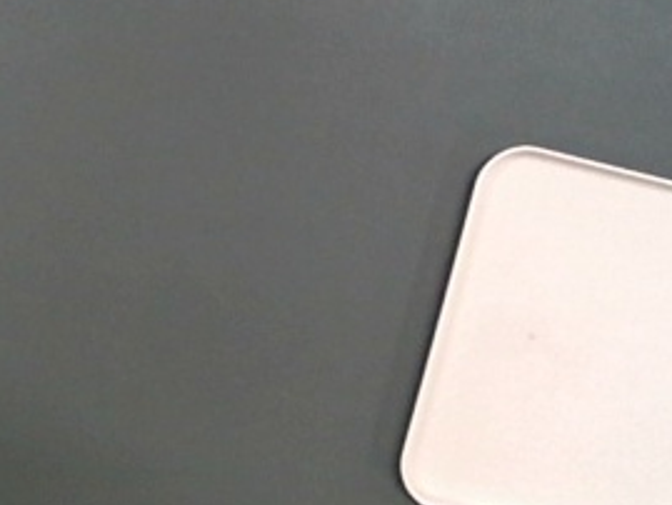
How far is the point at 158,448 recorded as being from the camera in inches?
26.75

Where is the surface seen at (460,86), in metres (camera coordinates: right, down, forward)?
(0.082, -0.112, 0.657)

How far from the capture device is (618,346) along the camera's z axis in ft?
2.29

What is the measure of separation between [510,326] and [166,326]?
23.8 centimetres

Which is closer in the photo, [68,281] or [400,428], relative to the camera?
[68,281]

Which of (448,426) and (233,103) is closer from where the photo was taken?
(233,103)

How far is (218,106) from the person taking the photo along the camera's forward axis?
0.64 m

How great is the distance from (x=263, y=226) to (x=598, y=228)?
227 mm

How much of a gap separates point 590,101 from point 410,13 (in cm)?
13.5

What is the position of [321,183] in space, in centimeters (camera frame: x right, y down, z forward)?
(-1.2, -4.7, 65.8)

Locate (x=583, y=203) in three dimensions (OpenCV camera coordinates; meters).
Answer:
(0.165, -0.034, 0.678)

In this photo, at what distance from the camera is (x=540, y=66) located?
66.0 cm

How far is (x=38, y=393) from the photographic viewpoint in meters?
0.66

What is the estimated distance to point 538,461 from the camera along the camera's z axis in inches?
27.89

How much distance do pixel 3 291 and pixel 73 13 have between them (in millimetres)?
197

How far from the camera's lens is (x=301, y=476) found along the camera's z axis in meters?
0.69

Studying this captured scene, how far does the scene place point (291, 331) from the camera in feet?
2.21

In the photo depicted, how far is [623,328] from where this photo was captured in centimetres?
69.7

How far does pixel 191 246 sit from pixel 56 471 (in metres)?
0.19

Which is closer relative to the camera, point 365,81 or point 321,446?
point 365,81

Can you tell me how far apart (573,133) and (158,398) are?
0.34 meters
